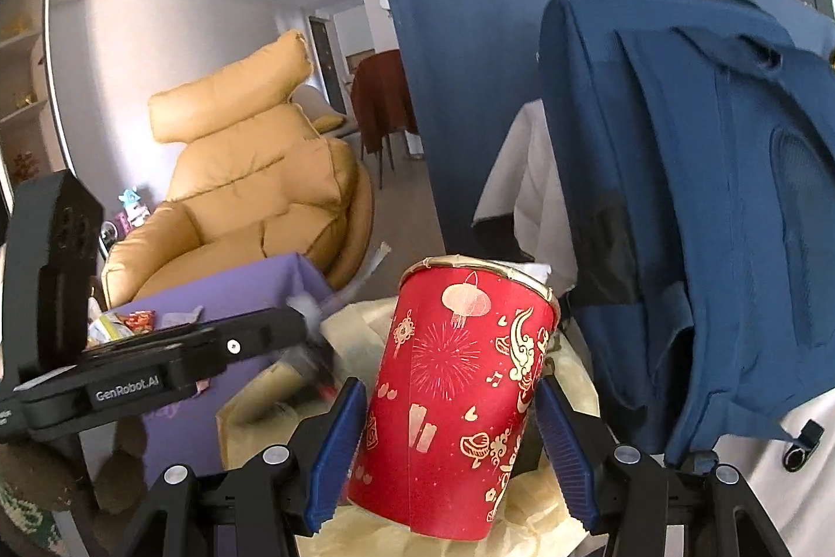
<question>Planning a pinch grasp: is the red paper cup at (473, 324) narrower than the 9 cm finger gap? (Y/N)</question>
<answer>Y</answer>
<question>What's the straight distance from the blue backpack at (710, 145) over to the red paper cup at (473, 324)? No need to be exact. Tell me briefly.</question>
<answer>Around 19 cm, point to point.</answer>
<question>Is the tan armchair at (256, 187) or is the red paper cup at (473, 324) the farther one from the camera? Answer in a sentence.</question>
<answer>The tan armchair is further away.</answer>
